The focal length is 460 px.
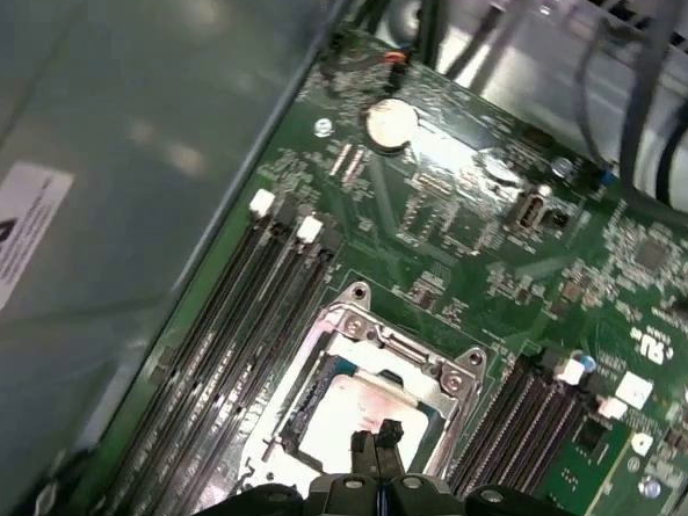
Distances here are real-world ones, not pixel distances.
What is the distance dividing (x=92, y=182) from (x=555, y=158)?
17.5 cm

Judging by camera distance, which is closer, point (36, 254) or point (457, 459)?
point (36, 254)

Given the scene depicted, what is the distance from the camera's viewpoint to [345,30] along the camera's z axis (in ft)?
0.632

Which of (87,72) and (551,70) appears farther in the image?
(551,70)

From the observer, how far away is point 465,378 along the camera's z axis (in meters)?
0.187

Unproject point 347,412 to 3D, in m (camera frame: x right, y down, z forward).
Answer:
(0.001, 0.062, 0.183)

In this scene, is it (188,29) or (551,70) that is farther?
(551,70)

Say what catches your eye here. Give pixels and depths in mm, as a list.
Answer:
- motherboard (476, 251): 194 mm
- cpu (338, 412): 183 mm

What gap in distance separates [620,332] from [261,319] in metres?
0.152

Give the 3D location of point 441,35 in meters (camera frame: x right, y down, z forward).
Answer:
(0.043, -0.099, 0.205)

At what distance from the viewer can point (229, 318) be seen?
18.9 centimetres

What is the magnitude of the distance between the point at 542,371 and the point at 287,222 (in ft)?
0.381

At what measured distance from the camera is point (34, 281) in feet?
0.309

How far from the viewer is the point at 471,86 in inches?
8.27

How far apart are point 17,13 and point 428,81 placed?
160mm

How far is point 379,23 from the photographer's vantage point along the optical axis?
0.211 metres

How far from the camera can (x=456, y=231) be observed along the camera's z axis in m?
0.194

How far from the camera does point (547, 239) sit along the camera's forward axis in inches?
7.64
